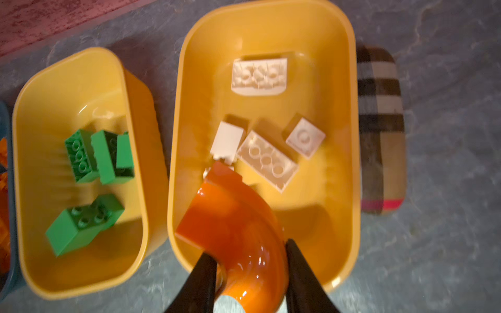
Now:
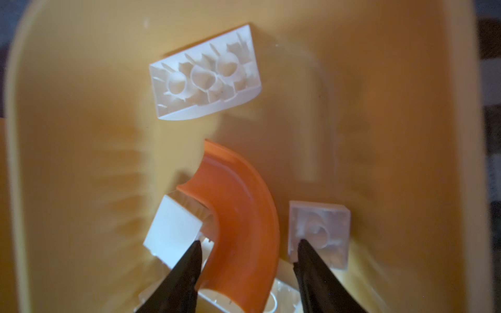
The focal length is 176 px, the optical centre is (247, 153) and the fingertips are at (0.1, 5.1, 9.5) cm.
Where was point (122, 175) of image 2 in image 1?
[204, 108]
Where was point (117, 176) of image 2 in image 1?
[203, 109]
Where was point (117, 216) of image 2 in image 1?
[200, 127]
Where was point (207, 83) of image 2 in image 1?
[259, 79]
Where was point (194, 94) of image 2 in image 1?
[252, 82]
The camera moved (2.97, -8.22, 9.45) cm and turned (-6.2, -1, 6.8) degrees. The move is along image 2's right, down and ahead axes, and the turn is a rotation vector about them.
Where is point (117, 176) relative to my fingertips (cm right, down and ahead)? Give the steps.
In image 1: (203, 109)
Lens distortion: small
Without the rotation = (203, 109) rotated by (6.2, 1, -6.8) degrees = (199, 94)
Shift in x = 199 - 117 = 82 px
Pixels from centre = 199 - 247 = -48 px
Depth = (focal length * move right - pixels from centre * move ahead) / shift = (176 * 2.97 - (-48) * 9.45) / 82 = (522.72 - (-453.6)) / 82 = 976.32 / 82 = 11.9 cm
Right of the camera = (x - centre x) * depth / focal length = (117 - 247) * 11.9 / 176 = -8.8 cm
Down from the camera = (y - centre y) * depth / focal length = (176 - 153) * 11.9 / 176 = 1.6 cm
Offset = (right, down, depth) - fingertips = (-8.8, 1.6, 11.9) - (0.1, 5.1, 9.5) = (-8.9, -3.5, 2.4) cm
Between the fingers? no
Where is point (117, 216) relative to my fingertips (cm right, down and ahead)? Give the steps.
In image 1: (200, 127)
Lens distortion: small
Without the rotation = (200, 127) rotated by (6.2, 1, -6.8) degrees = (198, 113)
Shift in y = 113 - 216 = -103 px
Pixels from centre = 113 - 153 = -40 px
Depth = (focal length * move down - pixels from centre * move ahead) / shift = (176 * (-8.22) - (-40) * 9.45) / (-103) = (-1446.72 - (-378)) / (-103) = -1068.72 / (-103) = 10.4 cm
Right of the camera ~ -7.7 cm
Down from the camera ~ 3.5 cm
Offset = (right, down, depth) - fingertips = (-7.7, 3.5, 10.4) - (0.1, 5.1, 9.5) = (-7.8, -1.6, 0.9) cm
Between the fingers? no
